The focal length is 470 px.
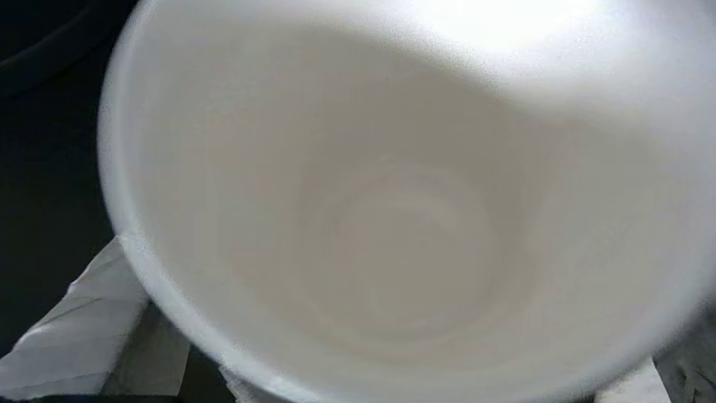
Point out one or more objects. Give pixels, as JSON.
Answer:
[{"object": "cup", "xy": [412, 179]}]

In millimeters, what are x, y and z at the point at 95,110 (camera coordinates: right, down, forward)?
(-94, -33, 170)

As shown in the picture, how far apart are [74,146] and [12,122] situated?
0.026 meters

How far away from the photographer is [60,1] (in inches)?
6.82

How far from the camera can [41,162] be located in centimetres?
16.3

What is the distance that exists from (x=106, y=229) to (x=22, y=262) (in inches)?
1.04

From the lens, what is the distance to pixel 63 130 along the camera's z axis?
0.167 metres

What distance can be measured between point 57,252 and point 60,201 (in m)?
0.017

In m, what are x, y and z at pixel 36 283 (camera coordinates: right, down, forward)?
(-0.101, 0.025, 0.150)

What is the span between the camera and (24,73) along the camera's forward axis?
171 mm

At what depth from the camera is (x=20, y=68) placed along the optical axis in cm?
17.0

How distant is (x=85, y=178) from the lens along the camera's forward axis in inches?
6.32

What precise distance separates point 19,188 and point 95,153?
0.085 ft

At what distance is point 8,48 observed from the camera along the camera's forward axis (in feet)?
0.553

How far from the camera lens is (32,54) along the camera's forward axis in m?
0.170
